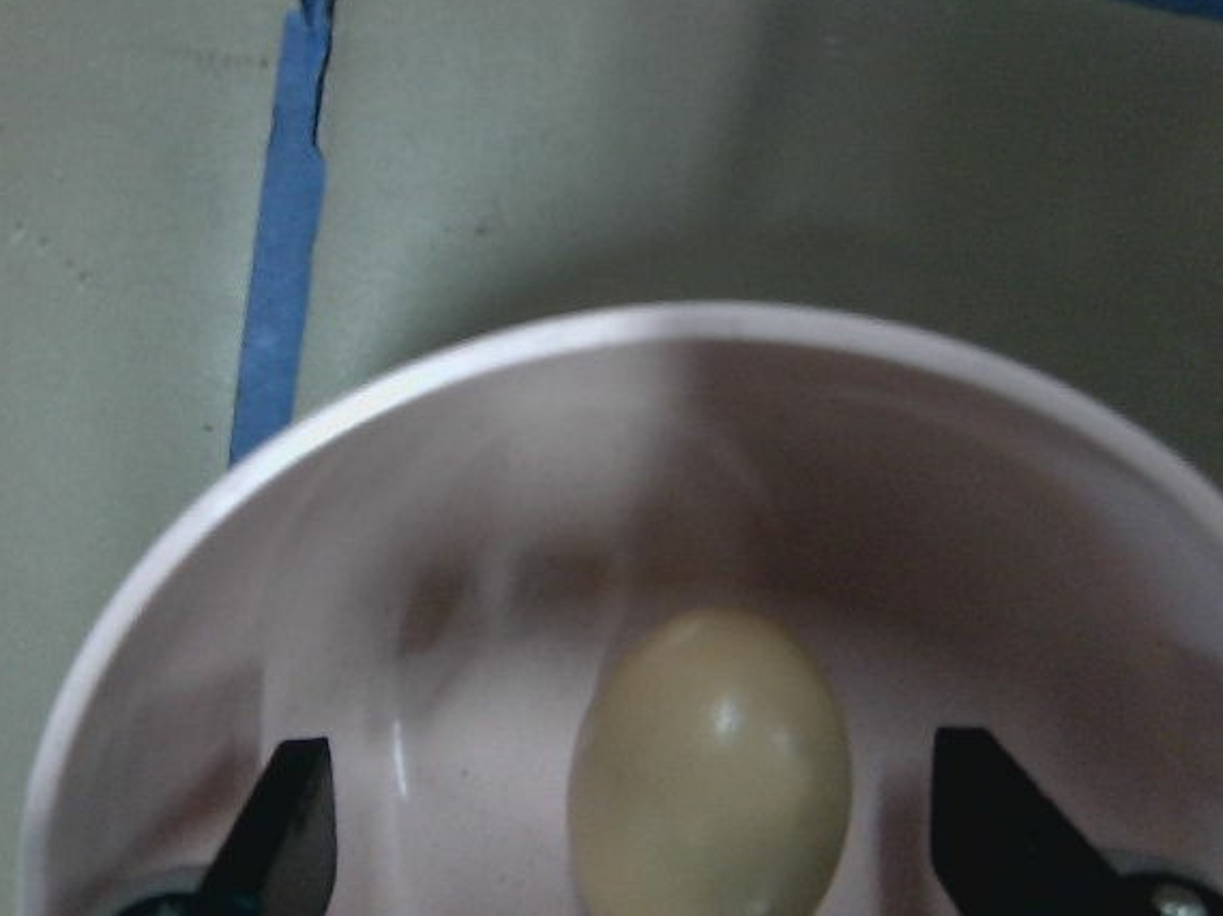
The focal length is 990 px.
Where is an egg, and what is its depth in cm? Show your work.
Pixel: (711, 775)
Endpoints: (571, 762), (848, 762)
Size in pixels = 848 - 571 = 277 px
Physical size: about 4.1 cm
Depth = focal length * physical size / size in pixels = 990 * 4.1 / 277 = 14.7 cm
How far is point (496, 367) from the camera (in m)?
0.093
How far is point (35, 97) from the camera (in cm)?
15.8
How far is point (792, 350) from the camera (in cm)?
9.8
